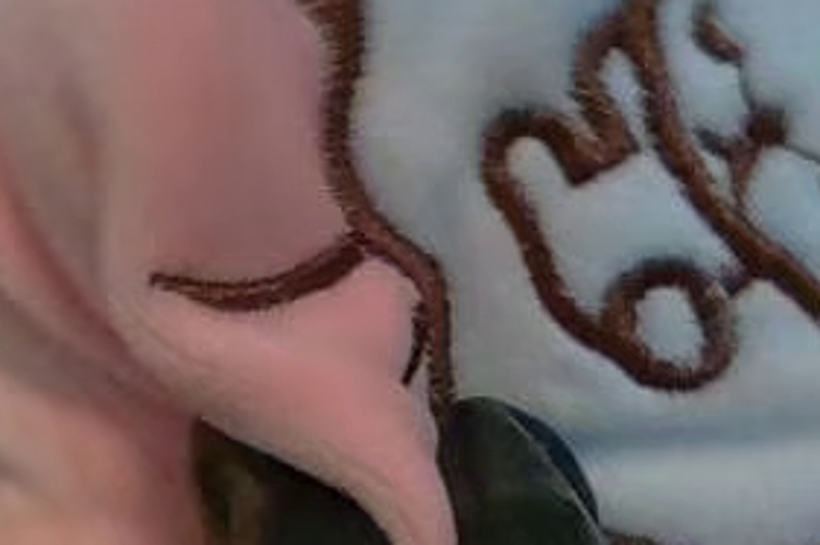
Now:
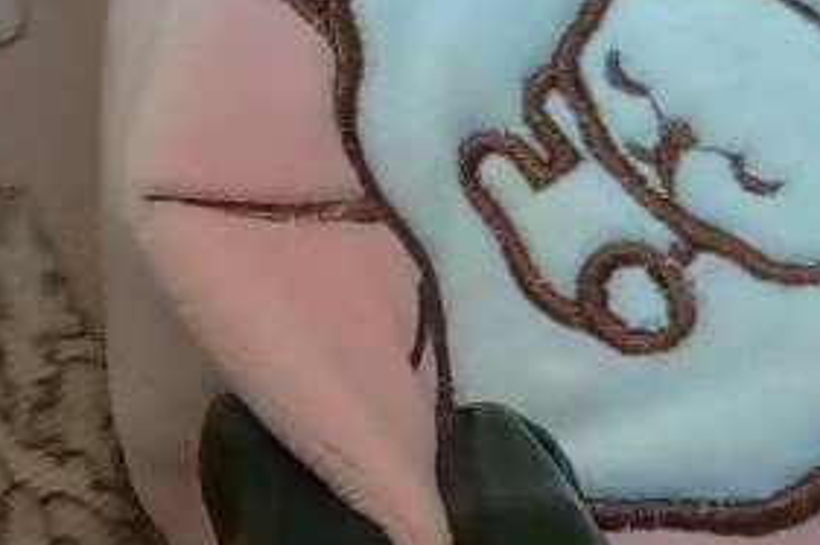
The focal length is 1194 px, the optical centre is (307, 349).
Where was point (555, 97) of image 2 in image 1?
moved
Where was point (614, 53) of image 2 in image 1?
moved
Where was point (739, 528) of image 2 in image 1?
moved
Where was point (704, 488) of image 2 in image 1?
moved
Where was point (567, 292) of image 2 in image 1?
moved
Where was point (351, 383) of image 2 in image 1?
moved
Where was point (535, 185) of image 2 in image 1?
moved
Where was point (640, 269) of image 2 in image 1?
moved
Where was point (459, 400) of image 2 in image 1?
moved
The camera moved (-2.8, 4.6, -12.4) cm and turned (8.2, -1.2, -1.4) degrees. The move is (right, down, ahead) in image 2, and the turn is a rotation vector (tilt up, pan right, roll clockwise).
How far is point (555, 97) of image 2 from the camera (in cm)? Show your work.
Match in image 1: it moved, so can't triangulate
Depth ≈ 11.4 cm
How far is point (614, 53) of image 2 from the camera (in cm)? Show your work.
Match in image 1: it moved, so can't triangulate
Depth ≈ 11.5 cm
